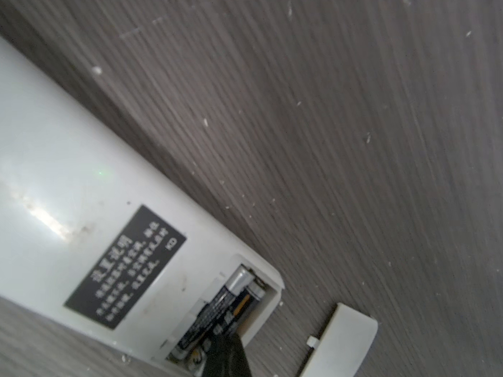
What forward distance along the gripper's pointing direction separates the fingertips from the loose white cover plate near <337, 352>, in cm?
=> 2.3
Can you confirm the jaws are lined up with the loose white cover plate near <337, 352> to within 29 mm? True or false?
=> false
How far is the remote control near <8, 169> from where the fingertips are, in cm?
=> 8.7
